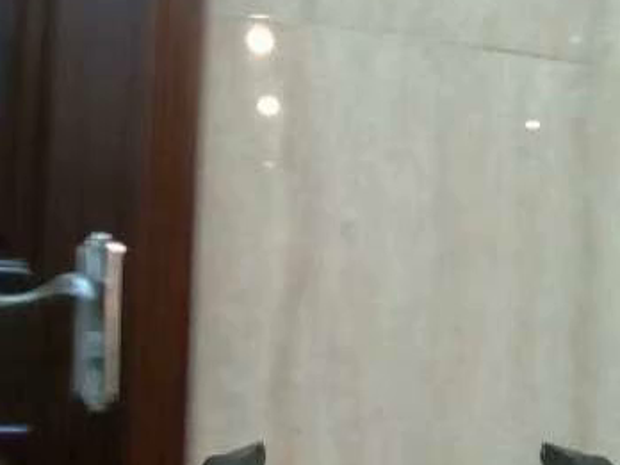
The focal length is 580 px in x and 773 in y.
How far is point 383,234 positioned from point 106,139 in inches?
13.38

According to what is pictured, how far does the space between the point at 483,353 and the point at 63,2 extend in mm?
572

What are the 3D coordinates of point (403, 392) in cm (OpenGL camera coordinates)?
(10.1, -12.8, -61.0)

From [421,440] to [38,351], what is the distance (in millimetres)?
443

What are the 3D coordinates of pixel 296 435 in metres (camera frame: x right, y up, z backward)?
(-0.011, -0.158, -0.603)

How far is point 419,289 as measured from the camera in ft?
2.028

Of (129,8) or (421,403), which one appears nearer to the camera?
(421,403)

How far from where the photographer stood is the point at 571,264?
0.626m

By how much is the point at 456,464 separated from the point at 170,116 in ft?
1.321

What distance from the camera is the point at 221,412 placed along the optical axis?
604mm

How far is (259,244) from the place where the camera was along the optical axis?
0.618 m

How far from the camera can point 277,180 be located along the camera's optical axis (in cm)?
62.3

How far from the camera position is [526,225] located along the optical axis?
0.628 m

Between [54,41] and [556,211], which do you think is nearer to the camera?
[556,211]

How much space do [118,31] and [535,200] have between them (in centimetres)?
50.7

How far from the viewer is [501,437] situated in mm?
609

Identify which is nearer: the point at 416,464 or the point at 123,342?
the point at 416,464

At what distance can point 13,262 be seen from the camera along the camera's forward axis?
709 millimetres

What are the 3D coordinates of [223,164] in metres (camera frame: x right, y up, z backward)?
(-0.086, 0.052, -0.623)

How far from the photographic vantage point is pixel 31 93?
0.721 meters

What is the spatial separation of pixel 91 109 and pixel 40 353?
0.720ft
